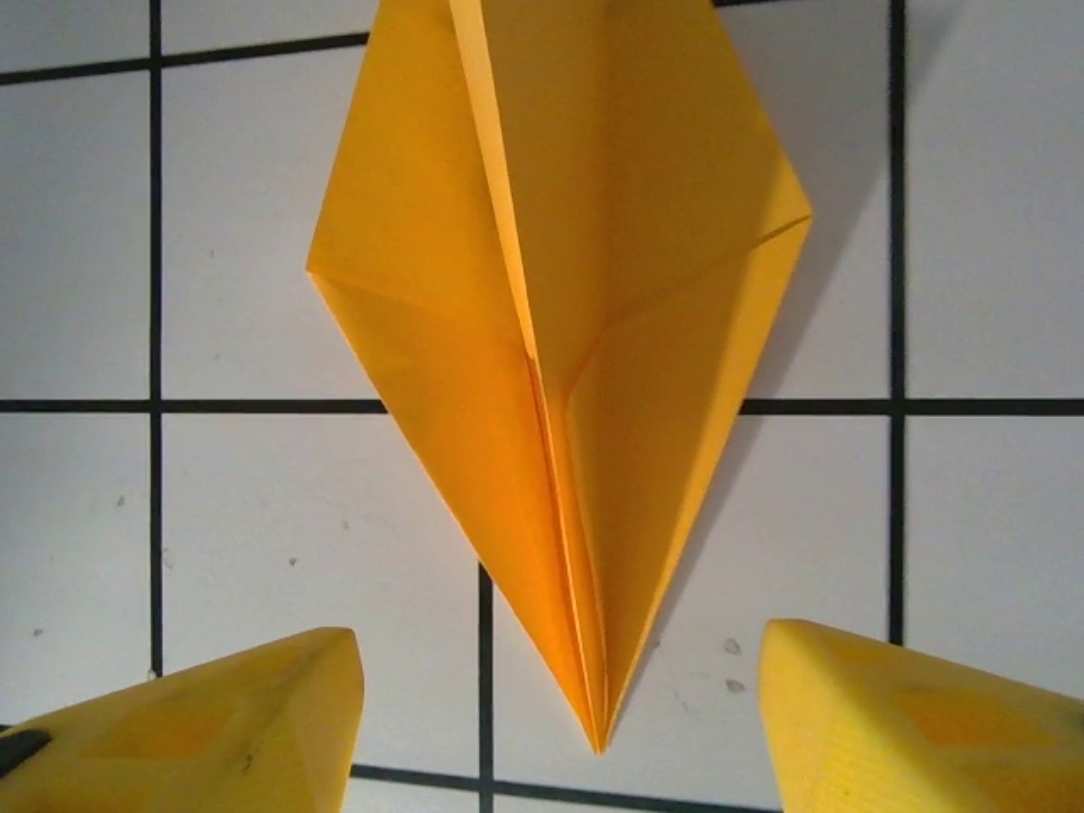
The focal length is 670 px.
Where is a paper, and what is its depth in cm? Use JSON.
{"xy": [593, 246], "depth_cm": 15.5}
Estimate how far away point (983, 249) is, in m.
0.15
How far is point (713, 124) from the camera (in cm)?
15.6
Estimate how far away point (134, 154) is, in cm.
19.4
